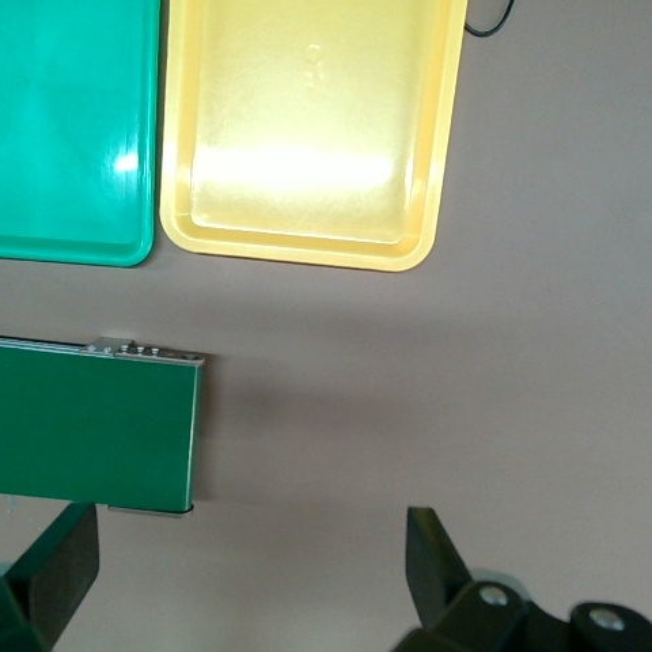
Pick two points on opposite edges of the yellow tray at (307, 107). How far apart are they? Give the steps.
Actual size ≈ 26.4 cm
Edges: (165, 120), (447, 136)
Size in pixels = √((447 - 165)² + (136 - 120)²) = 282 px
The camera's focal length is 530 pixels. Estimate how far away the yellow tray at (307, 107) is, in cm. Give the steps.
Depth = focal length · actual size / size in pixels = 530 · 26.4 / 282 = 49.6 cm
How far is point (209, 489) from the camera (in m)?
0.584
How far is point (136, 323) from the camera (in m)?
0.551
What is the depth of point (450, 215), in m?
0.528
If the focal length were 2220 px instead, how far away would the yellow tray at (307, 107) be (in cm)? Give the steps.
Depth = focal length · actual size / size in pixels = 2220 · 26.4 / 282 = 207.8 cm
